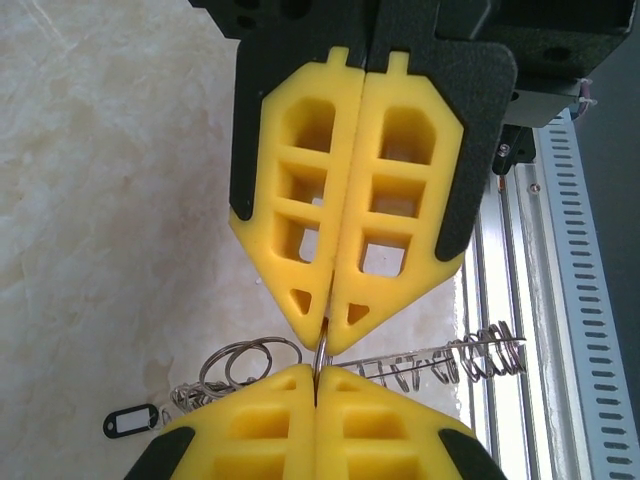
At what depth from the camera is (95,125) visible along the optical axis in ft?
1.527

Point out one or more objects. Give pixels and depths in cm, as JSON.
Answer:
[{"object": "keys", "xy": [130, 420], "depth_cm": 34.0}]

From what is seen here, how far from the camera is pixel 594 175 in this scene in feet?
1.326

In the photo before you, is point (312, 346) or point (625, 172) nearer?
point (312, 346)

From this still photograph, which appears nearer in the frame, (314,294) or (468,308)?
(314,294)

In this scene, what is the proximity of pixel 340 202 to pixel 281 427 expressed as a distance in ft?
0.147

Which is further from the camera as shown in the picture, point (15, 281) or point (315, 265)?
point (15, 281)

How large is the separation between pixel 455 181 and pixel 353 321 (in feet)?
0.122

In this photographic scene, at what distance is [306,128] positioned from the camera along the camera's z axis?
0.088 metres

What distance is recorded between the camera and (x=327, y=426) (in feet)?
0.214

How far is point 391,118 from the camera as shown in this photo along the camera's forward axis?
0.253 ft

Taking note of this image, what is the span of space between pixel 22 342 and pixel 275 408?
0.410 meters

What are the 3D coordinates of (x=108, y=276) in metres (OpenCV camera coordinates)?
(-0.206, 0.033, 0.393)

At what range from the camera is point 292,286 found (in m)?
0.089

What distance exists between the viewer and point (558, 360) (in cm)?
34.0

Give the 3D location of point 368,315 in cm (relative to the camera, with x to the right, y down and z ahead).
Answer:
(1.2, 1.6, 8.7)

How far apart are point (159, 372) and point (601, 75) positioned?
57.4 cm

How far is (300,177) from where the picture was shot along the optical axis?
0.292 feet
